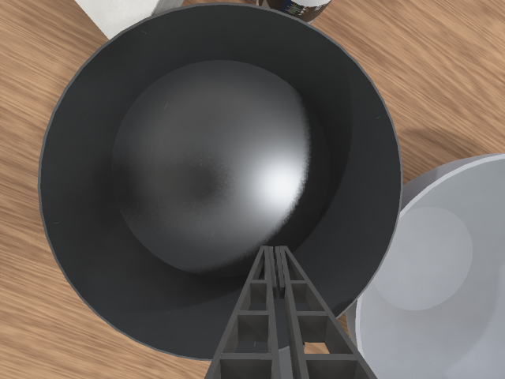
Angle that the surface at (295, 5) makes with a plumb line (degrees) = 0
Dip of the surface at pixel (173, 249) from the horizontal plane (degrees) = 0
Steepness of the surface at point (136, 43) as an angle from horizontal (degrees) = 90
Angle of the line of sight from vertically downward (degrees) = 12
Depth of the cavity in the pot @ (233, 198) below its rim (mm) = 101
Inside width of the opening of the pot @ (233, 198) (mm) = 179
